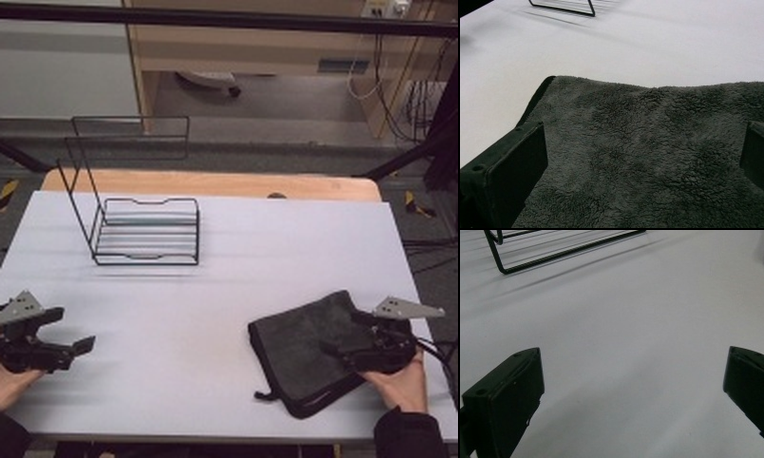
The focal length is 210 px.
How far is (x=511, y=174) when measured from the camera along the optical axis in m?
0.07

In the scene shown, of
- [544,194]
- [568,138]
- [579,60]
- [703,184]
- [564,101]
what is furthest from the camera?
[579,60]

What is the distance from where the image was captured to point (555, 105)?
0.595ft

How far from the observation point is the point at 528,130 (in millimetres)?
83

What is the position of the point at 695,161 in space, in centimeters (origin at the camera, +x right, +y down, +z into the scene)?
(5.0, 2.9, 12.2)

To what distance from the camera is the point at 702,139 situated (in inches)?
5.06

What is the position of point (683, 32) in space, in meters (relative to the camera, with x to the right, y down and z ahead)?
(0.085, -0.096, 0.239)

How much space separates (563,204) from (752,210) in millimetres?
102

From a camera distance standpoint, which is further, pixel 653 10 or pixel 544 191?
pixel 653 10

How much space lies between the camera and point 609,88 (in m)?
0.17

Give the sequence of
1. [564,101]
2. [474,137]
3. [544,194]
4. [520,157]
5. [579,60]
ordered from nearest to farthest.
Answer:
[520,157], [544,194], [564,101], [474,137], [579,60]

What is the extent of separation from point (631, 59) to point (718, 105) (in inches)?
4.83

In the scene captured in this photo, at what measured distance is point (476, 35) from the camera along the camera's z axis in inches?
16.30

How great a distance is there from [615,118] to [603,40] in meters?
0.16

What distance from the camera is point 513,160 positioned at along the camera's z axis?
0.07 m

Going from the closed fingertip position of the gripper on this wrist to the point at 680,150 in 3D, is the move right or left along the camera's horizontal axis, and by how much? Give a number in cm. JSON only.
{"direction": "right", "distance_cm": 2.8}

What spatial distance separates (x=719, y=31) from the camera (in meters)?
0.22

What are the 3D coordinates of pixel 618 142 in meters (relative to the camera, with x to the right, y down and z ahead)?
(0.005, 0.020, 0.146)

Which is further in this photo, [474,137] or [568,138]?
[474,137]

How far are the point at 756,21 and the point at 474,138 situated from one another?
12.86 inches

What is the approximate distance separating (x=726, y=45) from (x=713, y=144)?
134mm

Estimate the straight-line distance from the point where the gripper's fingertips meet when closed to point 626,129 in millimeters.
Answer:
38

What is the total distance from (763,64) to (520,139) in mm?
204

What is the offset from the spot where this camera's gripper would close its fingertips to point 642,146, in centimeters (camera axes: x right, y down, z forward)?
(0.5, 1.4, 2.6)

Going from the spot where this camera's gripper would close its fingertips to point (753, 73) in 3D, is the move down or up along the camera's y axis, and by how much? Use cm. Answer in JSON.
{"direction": "up", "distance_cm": 4.4}

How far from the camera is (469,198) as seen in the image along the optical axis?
0.06 metres

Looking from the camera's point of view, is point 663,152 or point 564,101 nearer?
point 663,152
